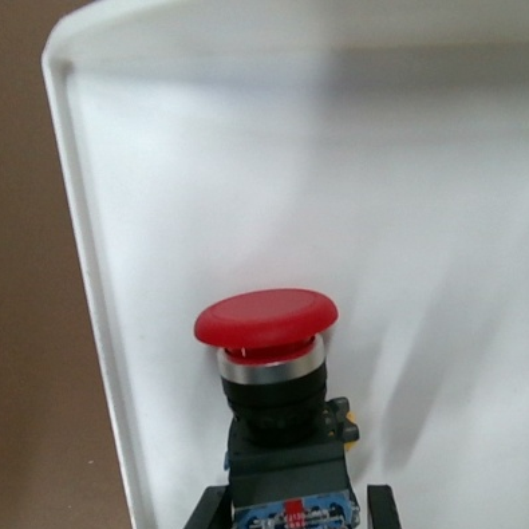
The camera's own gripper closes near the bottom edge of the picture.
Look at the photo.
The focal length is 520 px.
| Image up/down needed from the gripper's centerline for the red button at column 259, row 324 | up |
| fingertip-to-red button at column 259, row 324 lateral offset (cm; use signs: + is right) | -0.9 |
